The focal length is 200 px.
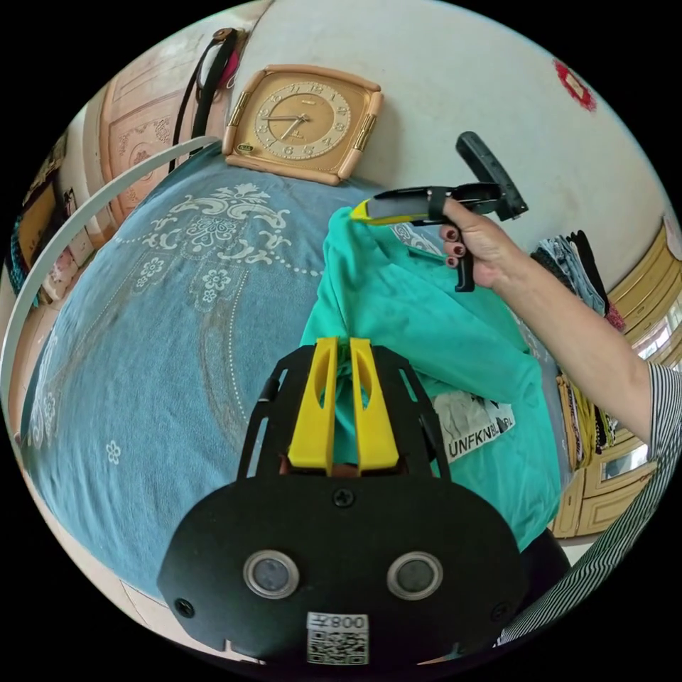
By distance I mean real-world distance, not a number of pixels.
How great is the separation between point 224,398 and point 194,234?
31.0 centimetres

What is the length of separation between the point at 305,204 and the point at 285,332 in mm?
361

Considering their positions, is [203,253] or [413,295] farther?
[413,295]

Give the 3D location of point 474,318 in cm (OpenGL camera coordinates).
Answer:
(28.6, 6.3, -37.7)

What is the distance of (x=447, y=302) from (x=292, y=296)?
298mm

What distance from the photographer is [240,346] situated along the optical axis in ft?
0.73

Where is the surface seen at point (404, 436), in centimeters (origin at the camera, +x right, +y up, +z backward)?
(2.3, -3.3, -6.9)

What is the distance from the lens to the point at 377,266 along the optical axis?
35.3 cm

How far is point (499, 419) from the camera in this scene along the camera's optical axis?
0.994 feet

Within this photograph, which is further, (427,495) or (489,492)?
(489,492)

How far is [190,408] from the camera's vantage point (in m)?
0.17

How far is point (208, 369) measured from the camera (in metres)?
0.20

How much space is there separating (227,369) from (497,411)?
1.500 ft

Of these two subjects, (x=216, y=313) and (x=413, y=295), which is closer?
(x=216, y=313)

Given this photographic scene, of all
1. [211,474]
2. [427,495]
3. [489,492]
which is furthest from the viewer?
[489,492]

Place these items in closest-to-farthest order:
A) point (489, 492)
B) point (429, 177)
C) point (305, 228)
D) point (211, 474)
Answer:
point (211, 474) → point (489, 492) → point (305, 228) → point (429, 177)

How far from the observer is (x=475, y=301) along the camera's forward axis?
435 millimetres

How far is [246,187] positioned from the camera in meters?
0.38

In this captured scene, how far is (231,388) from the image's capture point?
0.20 m

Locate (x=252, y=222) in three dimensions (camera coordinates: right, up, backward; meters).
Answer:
(-0.179, 0.247, -0.325)

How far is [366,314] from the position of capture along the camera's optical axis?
0.953 feet

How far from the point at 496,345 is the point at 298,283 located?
42.9cm

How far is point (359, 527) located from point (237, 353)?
223 mm
